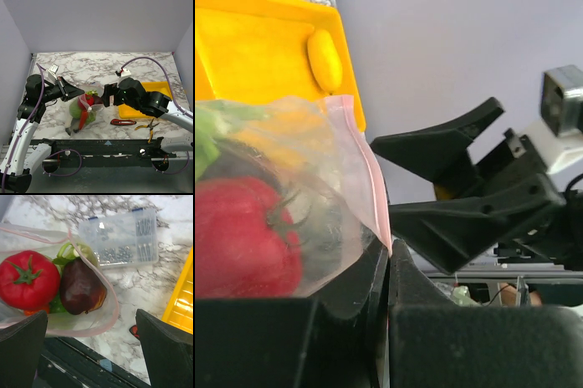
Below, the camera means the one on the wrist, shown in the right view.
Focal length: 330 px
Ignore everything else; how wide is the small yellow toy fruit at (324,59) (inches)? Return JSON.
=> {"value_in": 2.4}
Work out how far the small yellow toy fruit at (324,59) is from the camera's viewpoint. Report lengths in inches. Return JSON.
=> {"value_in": 24.9}
